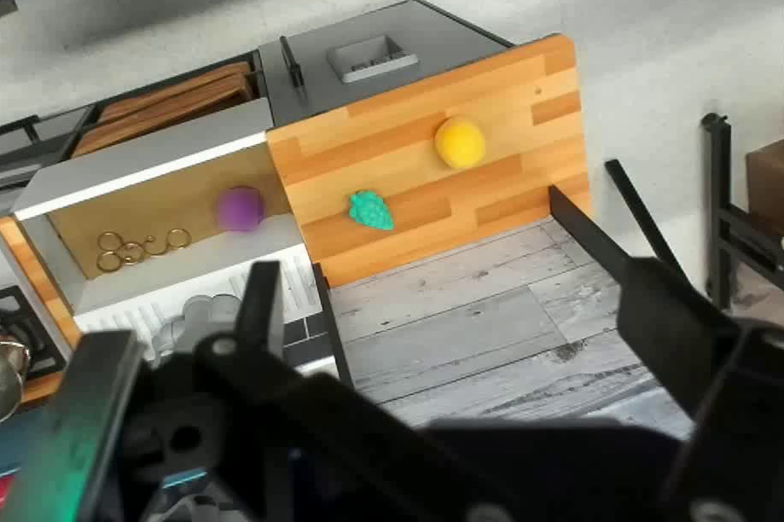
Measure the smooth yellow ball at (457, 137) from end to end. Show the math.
Real span ≈ 6.6 cm
Edges: (448, 119), (471, 166)
Span in pixels = √((471 − 448)² + (166 − 119)²) = 52 px
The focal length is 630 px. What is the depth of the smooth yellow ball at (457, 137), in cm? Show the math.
Depth = focal length × real span / span in pixels = 630 × 6.6 / 52 = 80.0 cm
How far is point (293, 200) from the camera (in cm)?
80.6
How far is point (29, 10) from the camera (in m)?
1.170
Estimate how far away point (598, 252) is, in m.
0.771
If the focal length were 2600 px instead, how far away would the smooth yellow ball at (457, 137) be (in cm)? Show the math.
Depth = focal length × real span / span in pixels = 2600 × 6.6 / 52 = 330.0 cm
